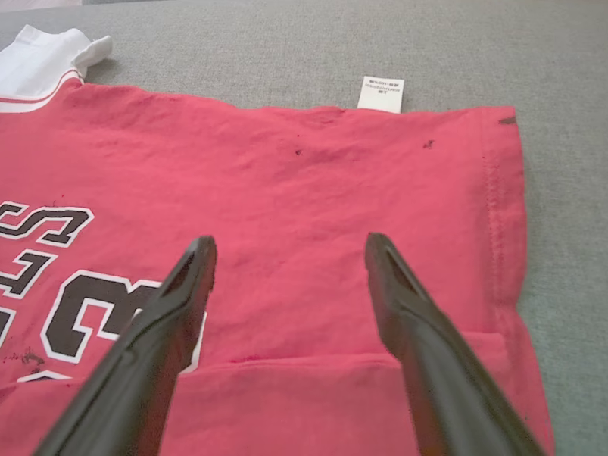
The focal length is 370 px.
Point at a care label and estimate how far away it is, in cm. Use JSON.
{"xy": [381, 94], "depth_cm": 23.8}
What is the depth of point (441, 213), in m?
0.171
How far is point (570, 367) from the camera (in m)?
0.146
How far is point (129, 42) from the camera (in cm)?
31.1
